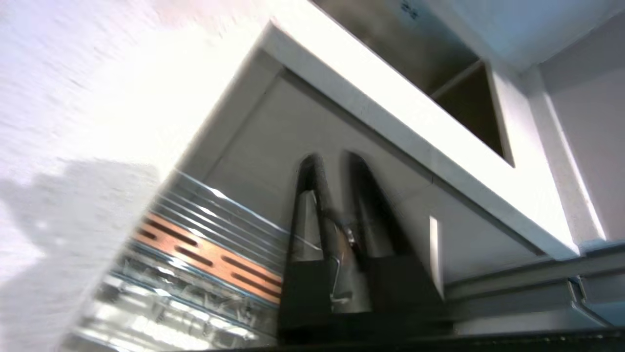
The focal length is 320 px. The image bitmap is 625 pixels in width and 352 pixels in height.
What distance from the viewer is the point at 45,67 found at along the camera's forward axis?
0.841 ft

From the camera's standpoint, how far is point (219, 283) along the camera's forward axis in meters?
0.48

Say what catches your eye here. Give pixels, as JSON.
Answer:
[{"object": "fork", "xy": [344, 237]}, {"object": "rack", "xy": [195, 244]}]

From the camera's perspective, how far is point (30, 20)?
274 mm
